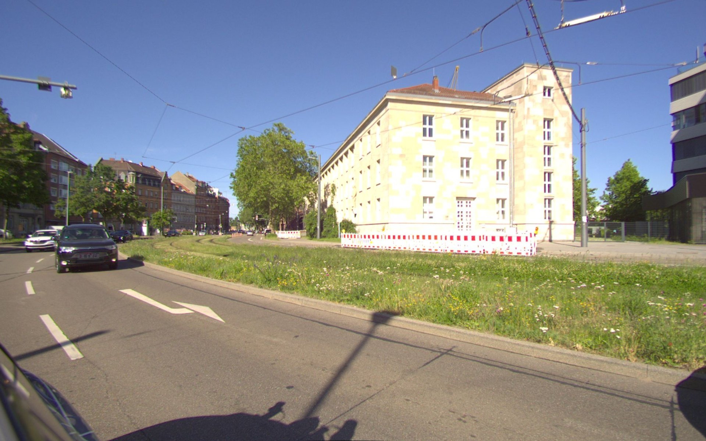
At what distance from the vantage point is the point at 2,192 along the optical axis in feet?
105

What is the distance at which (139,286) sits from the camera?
9.74 meters

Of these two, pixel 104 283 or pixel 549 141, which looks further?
pixel 549 141

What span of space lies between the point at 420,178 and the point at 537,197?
10595 mm

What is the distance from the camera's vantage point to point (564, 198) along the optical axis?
109ft

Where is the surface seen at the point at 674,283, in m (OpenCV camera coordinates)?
(6.79, 1.31, 7.63)

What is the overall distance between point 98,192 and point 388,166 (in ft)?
152

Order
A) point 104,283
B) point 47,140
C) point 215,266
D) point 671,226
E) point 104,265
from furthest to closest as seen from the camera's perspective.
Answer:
point 47,140
point 671,226
point 104,265
point 215,266
point 104,283

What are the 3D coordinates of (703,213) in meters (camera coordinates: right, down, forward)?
(28.51, -0.45, 29.34)

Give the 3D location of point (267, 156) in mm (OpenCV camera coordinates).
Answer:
(-11963, -9071, 54735)

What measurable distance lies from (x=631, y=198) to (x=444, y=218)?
183ft

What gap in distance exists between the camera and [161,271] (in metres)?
12.7

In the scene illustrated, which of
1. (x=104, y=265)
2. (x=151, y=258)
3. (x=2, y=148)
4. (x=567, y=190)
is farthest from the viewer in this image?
(x=2, y=148)

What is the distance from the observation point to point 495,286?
320 inches

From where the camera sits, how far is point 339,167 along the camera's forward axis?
173 ft

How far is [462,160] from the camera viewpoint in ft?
109

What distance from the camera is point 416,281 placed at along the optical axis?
29.8ft

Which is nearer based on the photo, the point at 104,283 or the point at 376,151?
the point at 104,283

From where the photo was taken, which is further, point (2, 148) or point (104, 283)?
point (2, 148)

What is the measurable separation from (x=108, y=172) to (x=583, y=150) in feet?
210

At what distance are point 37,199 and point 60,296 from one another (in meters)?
35.4

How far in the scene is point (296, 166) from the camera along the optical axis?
54.0 m

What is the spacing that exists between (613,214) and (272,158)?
207 ft
